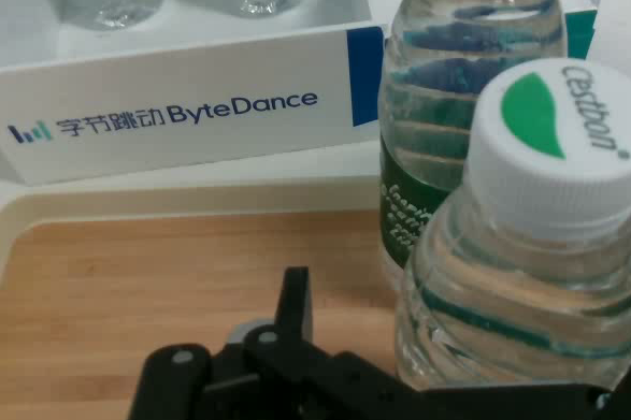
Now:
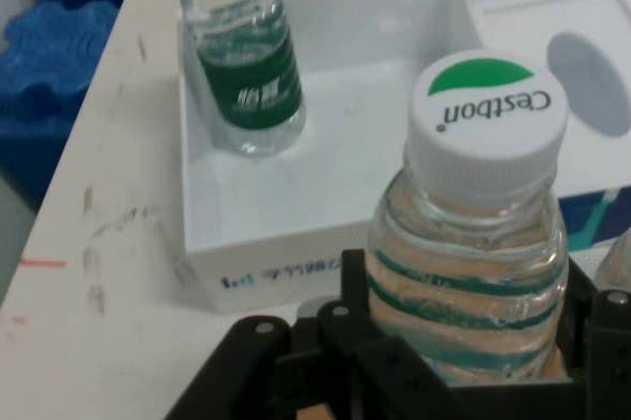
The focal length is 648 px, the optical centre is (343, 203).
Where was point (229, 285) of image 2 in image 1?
[22, 138]
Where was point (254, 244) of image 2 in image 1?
[32, 75]
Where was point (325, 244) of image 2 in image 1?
[123, 85]
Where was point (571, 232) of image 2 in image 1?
hidden
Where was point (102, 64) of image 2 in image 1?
out of view
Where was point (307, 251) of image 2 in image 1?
[105, 96]
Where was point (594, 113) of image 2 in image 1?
out of view
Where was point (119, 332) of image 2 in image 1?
out of view
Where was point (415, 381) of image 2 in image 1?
on the gripper
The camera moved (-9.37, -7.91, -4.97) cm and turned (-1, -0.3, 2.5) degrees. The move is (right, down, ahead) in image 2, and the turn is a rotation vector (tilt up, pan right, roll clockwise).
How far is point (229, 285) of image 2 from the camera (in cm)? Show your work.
Match in image 1: (22, 138)
Lens distortion: small
Without the rotation = (22, 138) rotated by (1, 0.3, -2.5) degrees = (23, 141)
Disparity in x = 23 - 229 = -206 px
Pixels from centre = 23 - 343 = -320 px
Depth = (focal length * move right - pixels from centre * move ahead) / disparity = (648 * (-9.37) - (-320) * (-4.97)) / (-206) = (-6071.76 - 1590.4) / (-206) = -7662.16 / (-206) = 37.2 cm
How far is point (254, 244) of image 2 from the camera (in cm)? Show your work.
Match in image 1: (32, 75)
Lens distortion: small
Without the rotation = (32, 75) rotated by (1, 0.3, -2.5) degrees = (30, 77)
Disparity in x = 30 - 254 = -224 px
Pixels from centre = 30 - 343 = -313 px
Depth = (focal length * move right - pixels from centre * move ahead) / disparity = (648 * (-9.37) - (-313) * (-4.97)) / (-224) = (-6071.76 - 1555.61) / (-224) = -7627.37 / (-224) = 34.1 cm
